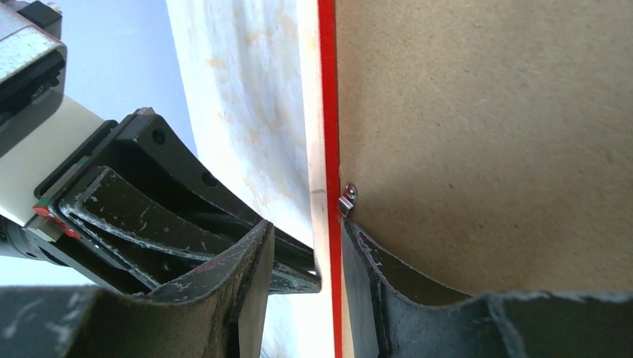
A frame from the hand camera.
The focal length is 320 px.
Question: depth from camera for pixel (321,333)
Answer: 245 millimeters.

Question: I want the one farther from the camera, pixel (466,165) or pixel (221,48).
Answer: Pixel (221,48).

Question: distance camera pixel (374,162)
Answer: 130 millimeters.

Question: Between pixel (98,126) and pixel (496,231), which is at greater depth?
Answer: Pixel (98,126).

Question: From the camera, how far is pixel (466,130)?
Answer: 93 millimeters.

